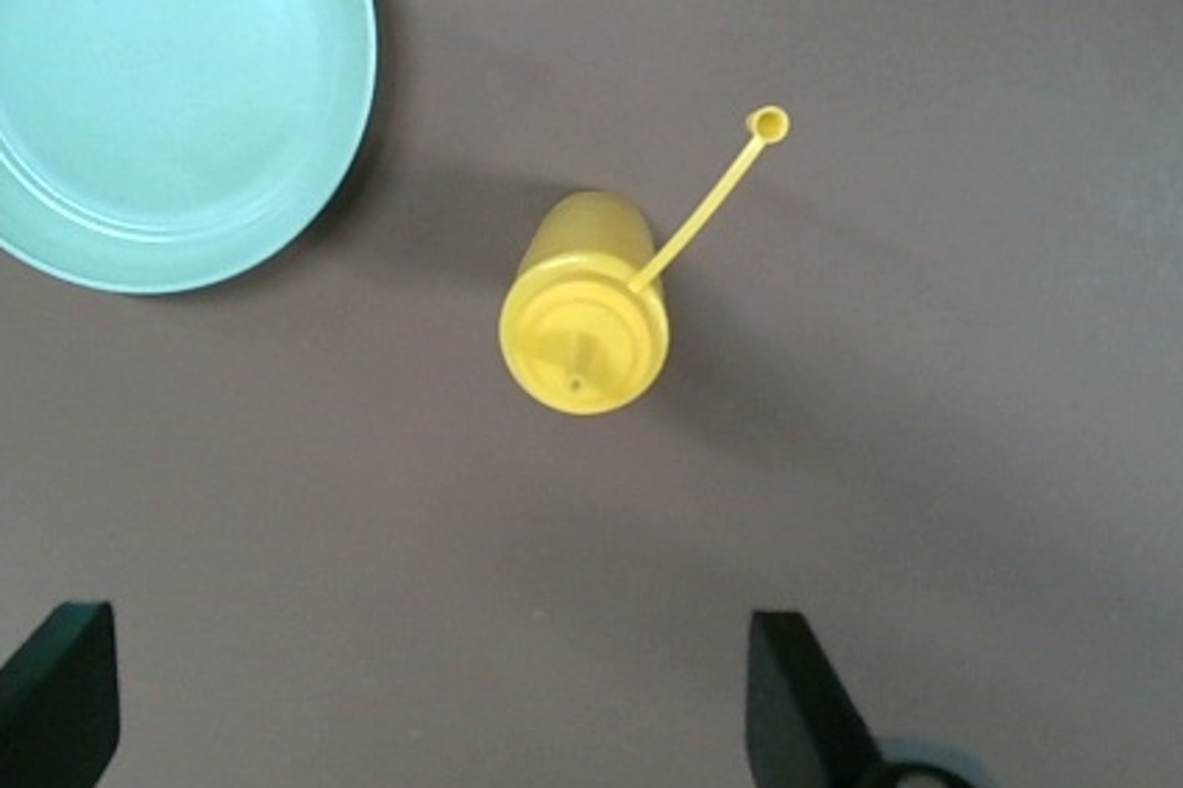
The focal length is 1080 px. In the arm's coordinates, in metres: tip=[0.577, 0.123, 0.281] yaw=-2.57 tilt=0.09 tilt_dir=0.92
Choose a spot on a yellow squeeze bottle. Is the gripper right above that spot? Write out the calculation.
Yellow squeeze bottle: pixel (583, 318)
Where the gripper would land: (511, 382)
Gap right in the image ≈ 0.020 m
Gap up in the image ≈ 0.019 m
Image right, in the arm's axes = (cos(yaw), sin(yaw)) = (cos(-2.57), sin(-2.57)) = (-0.841, -0.541)
Image up, in the arm's axes = (-sin(yaw), cos(yaw)) = (0.541, -0.841)
Move = gap right × image right + gap up × image up = 0.020 × (-0.841, -0.541) + 0.019 × (0.541, -0.841) = (-0.007, -0.027) m
New position = tip + move = (0.577, 0.123) + (-0.007, -0.027) = (0.570, 0.096) m
Distance to move = √((-0.007)² + (-0.027)²) = 0.028 m
Lined up (within 0.02 m)? 0.028 ≥ 0.02, so no
